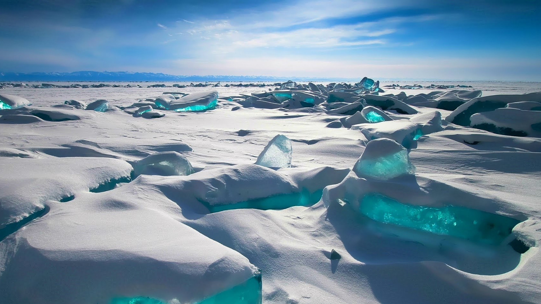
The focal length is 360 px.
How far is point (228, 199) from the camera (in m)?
2.002
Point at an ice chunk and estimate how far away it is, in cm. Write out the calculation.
Position in the image: (439, 219)
Edges: (360, 206), (510, 231)
Size in the image = √((510 − 360)² + (231 − 206)²) = 152 px
True size ≈ 76.9 cm
Depth = focal length × true size ÷ size in the image = 360 × 76.9 ÷ 152 = 182.1 cm
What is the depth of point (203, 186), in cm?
201.6
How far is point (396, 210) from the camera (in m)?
1.861
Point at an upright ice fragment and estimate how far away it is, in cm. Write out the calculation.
Position in the image: (163, 164)
Edges: (132, 165), (190, 164)
Size in the image = √((190 − 132)² + (165 − 164)²) = 58 px
True size ≈ 39.3 cm
Depth = focal length × true size ÷ size in the image = 360 × 39.3 ÷ 58 = 243.9 cm
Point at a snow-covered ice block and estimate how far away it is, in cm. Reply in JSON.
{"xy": [28, 185], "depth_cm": 180.4}
